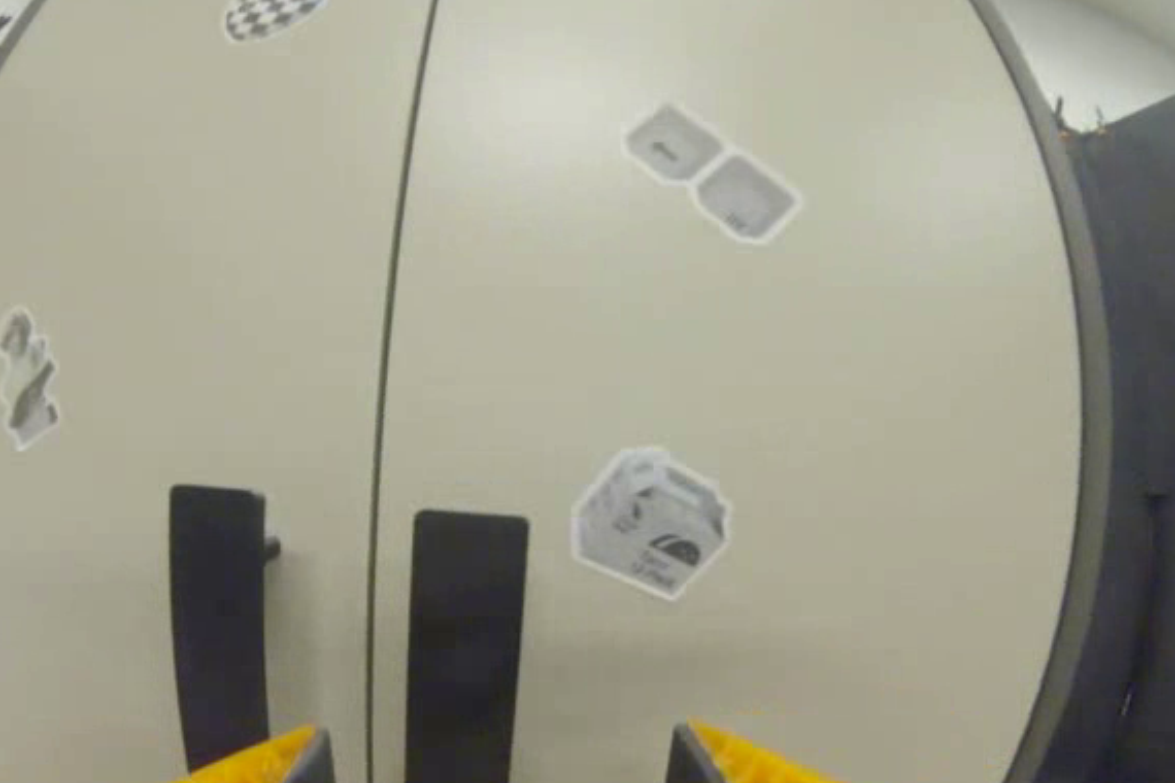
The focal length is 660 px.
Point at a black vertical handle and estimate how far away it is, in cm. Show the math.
Pixel: (464, 608)
Opposite edges: (407, 703), (514, 709)
Span in pixels = √((514 - 407)² + (709 - 703)²) = 107 px
Actual span ≈ 3.0 cm
Depth = focal length × actual span / span in pixels = 660 × 3.0 / 107 = 18.5 cm
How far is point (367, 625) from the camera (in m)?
0.21
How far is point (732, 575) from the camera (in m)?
0.19
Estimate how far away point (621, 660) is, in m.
0.20
